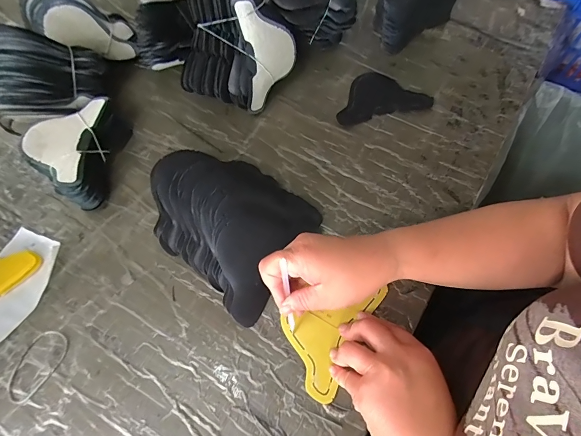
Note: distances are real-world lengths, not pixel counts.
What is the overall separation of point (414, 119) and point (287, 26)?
8.52 inches

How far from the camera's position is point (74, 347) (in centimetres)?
36.8

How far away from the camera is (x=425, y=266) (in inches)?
11.76

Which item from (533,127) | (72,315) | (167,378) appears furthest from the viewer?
(533,127)

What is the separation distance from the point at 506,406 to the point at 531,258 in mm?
148

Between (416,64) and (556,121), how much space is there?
0.337m

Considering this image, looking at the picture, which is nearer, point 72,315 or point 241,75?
point 72,315

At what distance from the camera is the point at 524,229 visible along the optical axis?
0.300 metres

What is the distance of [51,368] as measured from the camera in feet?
1.176

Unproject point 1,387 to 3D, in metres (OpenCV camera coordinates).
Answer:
(-0.292, 0.173, 0.354)

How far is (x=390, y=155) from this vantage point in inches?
17.61

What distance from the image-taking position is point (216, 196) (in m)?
0.380

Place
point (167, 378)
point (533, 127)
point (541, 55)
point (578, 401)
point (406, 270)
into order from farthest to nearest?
point (533, 127) → point (541, 55) → point (167, 378) → point (406, 270) → point (578, 401)

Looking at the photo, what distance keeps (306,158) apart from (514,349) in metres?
0.316

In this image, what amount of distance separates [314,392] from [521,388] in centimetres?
18.0

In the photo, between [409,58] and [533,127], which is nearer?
[409,58]

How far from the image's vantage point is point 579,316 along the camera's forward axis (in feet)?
0.705

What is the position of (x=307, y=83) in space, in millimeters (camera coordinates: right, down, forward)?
(28, -206, 523)

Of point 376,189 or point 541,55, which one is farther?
point 541,55

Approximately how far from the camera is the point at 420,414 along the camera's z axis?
0.253 meters

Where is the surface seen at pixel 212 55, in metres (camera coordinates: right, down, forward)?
(-0.107, -0.227, 0.485)

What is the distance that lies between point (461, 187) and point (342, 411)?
29.9 centimetres

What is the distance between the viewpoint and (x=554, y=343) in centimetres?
21.2
